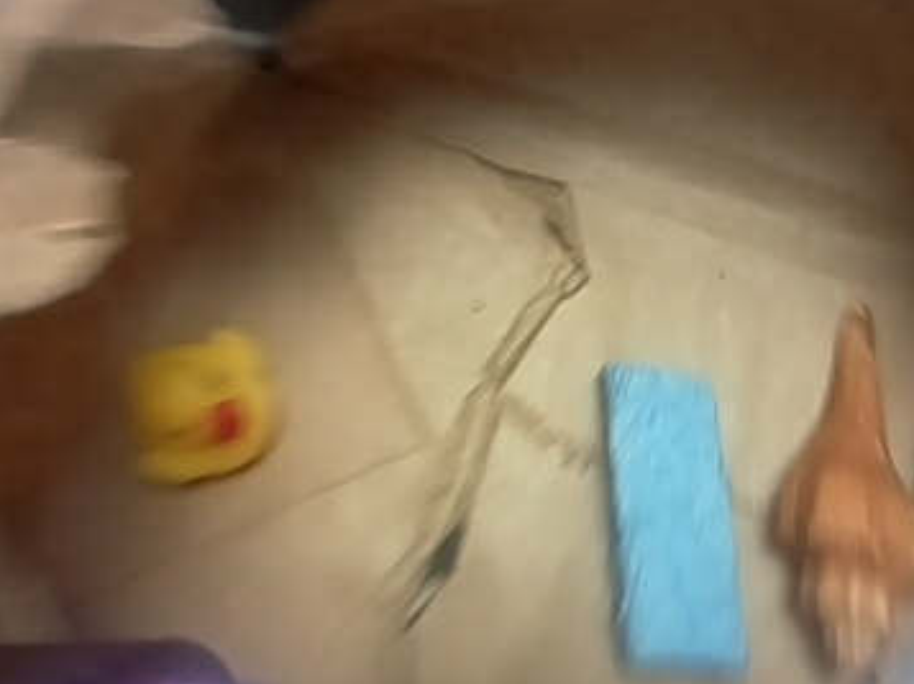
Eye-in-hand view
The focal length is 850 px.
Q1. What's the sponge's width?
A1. 2.7 cm

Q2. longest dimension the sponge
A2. 7.1 cm

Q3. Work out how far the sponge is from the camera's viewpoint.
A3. 18.7 cm

